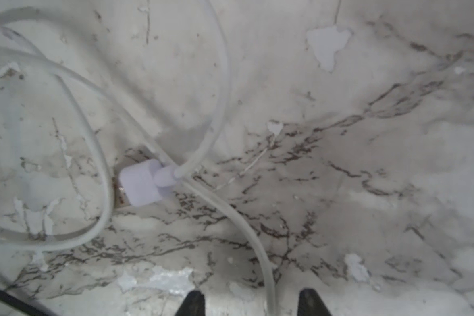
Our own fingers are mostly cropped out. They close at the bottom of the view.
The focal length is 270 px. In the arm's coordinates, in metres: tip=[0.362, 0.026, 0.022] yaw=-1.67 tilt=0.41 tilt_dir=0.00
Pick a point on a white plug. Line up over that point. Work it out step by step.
White plug: at (146, 179)
Spot straight below the gripper: (247, 287)
Error right in the image: about -0.038 m
Error up in the image: about 0.040 m
Image right, in the arm's axes = (cos(yaw), sin(yaw)) = (cos(-1.67), sin(-1.67)) = (-0.099, -0.995)
Image up, in the arm's axes = (-sin(yaw), cos(yaw)) = (0.995, -0.099)
Move = error right * image right + error up * image up = -0.038 * (-0.099, -0.995) + 0.040 * (0.995, -0.099) = (0.044, 0.034) m
Target = tip + move = (0.362, 0.026) + (0.044, 0.034) = (0.406, 0.060) m
Length of the move = sqrt(0.044^2 + 0.034^2) = 0.056 m
Lined up before the move (within 0.02 m)? 0.056 >= 0.02, so no
